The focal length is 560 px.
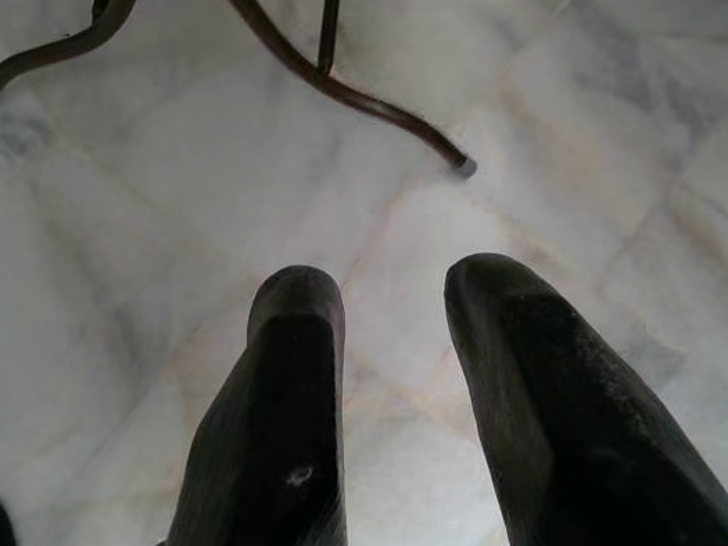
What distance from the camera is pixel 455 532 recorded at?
631 mm

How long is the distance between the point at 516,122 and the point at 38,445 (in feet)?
2.419

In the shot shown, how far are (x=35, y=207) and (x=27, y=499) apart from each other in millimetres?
344

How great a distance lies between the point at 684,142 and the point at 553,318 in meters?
0.903

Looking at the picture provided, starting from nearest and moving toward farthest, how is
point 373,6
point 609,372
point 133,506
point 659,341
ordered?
point 609,372 → point 133,506 → point 659,341 → point 373,6

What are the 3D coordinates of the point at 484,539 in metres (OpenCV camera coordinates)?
(0.136, 0.302, 0.633)

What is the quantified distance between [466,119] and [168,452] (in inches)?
22.78

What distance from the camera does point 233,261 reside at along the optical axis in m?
0.678

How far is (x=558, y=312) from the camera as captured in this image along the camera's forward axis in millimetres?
73

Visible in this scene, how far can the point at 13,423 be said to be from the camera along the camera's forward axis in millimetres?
604

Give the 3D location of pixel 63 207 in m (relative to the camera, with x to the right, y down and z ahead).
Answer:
(-0.377, -0.083, 0.671)

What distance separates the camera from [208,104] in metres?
0.736

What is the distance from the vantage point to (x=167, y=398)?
2.060ft

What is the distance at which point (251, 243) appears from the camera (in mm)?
686

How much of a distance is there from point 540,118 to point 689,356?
0.375 m

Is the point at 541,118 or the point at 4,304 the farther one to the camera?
the point at 541,118

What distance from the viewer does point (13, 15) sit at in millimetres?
758

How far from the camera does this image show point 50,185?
0.677 metres

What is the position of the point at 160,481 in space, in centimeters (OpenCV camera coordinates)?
(-22.9, 23.4, 60.6)

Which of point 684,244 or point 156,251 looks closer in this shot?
point 156,251

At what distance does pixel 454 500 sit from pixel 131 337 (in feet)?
1.381

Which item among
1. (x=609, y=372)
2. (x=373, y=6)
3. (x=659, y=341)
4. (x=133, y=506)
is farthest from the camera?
(x=373, y=6)

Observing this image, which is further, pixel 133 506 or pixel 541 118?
pixel 541 118
